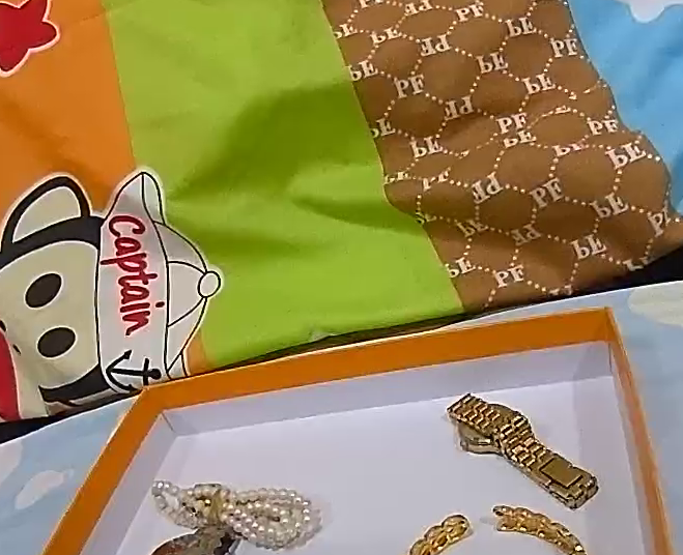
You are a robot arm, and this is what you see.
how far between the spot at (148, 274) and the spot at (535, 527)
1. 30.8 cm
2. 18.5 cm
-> 1. 30.8 cm
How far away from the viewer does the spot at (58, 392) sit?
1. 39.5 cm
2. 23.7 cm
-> 1. 39.5 cm
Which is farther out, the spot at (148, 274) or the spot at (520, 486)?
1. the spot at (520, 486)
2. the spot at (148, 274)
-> 2. the spot at (148, 274)
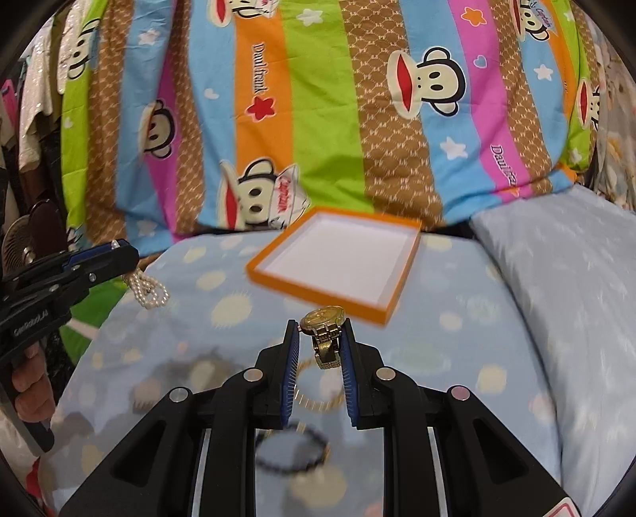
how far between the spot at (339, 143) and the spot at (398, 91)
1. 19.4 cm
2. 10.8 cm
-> 1. 19.4 cm
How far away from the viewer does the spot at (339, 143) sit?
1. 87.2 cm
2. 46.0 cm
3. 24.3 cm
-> 2. 46.0 cm
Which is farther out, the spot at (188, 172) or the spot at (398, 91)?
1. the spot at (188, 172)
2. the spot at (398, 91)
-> 1. the spot at (188, 172)
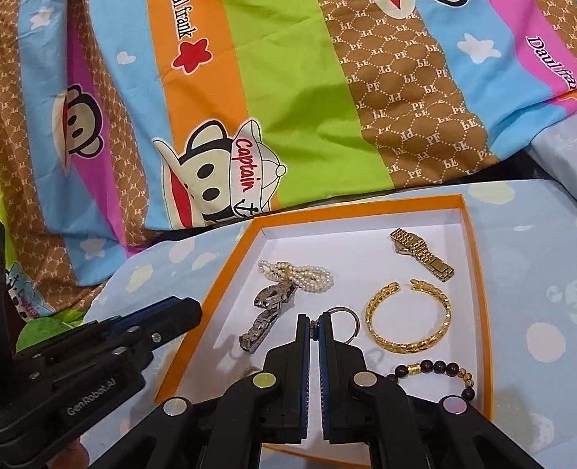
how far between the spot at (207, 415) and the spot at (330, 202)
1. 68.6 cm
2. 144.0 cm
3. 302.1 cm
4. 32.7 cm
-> 4. 32.7 cm
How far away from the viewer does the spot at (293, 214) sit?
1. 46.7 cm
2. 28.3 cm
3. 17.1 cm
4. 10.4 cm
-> 2. 28.3 cm
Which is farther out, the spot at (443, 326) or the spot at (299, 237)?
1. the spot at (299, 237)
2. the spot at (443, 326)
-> 1. the spot at (299, 237)
